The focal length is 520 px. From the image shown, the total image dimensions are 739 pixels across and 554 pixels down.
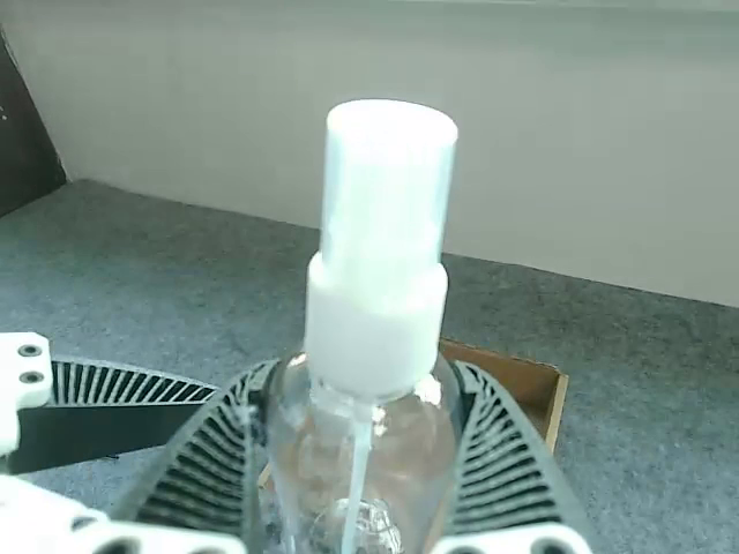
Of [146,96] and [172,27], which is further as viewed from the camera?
[146,96]

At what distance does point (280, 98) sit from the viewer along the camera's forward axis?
1.688 feet

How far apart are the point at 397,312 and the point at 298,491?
43 mm

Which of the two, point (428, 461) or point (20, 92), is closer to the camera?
point (428, 461)

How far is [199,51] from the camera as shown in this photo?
519 millimetres

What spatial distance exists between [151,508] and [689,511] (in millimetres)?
342

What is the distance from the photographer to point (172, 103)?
1.878 ft

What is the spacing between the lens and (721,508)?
31.6 cm

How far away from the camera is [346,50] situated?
1.502ft

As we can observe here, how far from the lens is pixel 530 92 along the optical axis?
417mm

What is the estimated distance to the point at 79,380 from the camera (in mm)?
160

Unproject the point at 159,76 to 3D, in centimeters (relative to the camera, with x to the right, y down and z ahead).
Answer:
(-23.7, -21.4, 55.6)

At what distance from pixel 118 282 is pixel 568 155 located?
448 millimetres

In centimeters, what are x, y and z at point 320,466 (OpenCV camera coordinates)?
(-1.3, 3.8, 10.5)

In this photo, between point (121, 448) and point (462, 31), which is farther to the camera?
point (462, 31)

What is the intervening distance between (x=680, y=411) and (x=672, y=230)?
6.03 inches

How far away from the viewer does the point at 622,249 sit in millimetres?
465

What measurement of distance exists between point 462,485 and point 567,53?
38.4 cm

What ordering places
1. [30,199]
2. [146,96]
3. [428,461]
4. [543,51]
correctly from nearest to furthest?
[428,461] → [543,51] → [146,96] → [30,199]

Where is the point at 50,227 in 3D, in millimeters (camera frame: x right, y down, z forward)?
(-398, -60, 625)

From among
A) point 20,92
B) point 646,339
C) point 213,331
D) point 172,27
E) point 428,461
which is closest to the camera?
point 428,461

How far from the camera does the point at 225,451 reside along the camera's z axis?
0.306 ft

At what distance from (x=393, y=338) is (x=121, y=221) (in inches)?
24.47
